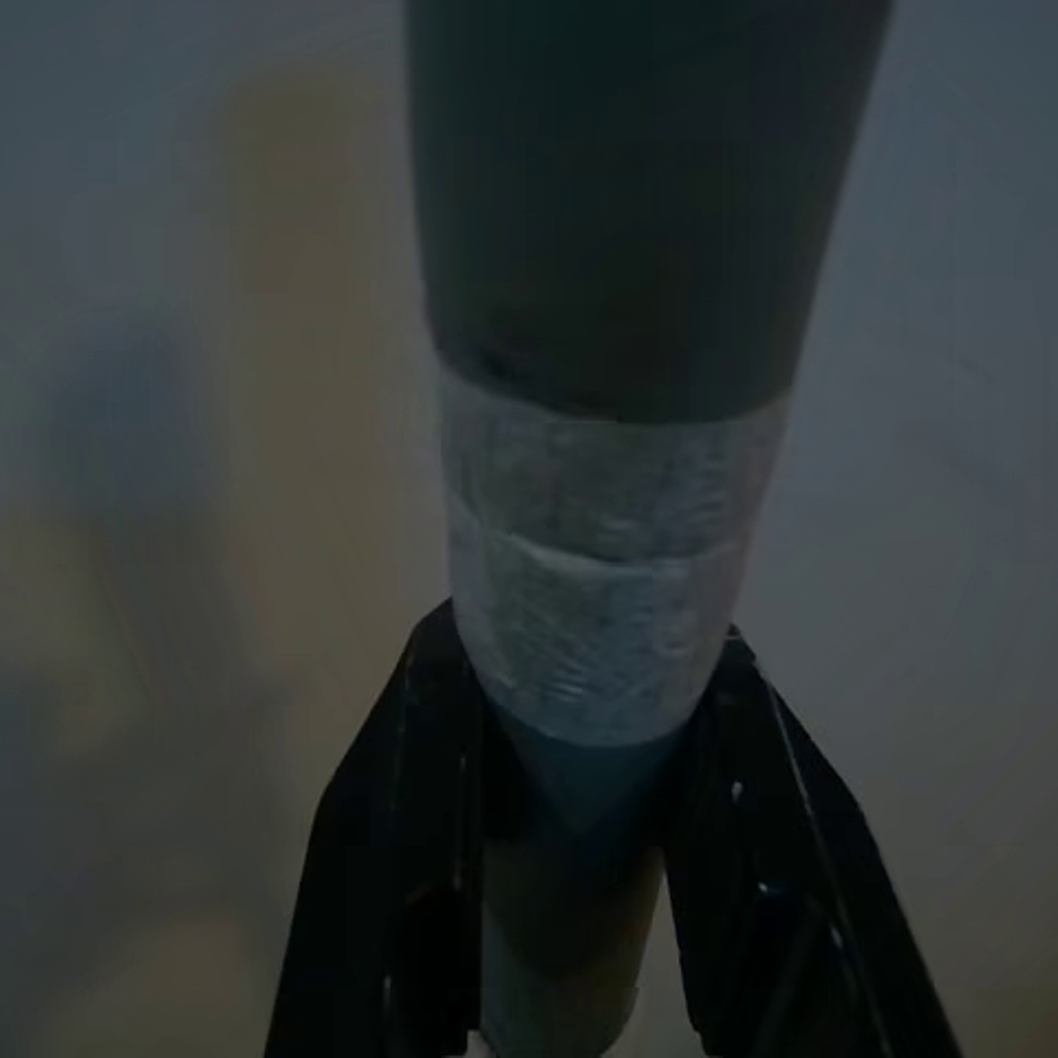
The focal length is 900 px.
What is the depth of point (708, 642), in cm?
7.1
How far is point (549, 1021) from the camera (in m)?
0.101
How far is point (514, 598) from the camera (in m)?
0.065
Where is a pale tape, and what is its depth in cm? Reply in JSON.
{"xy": [609, 578], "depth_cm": 6.2}
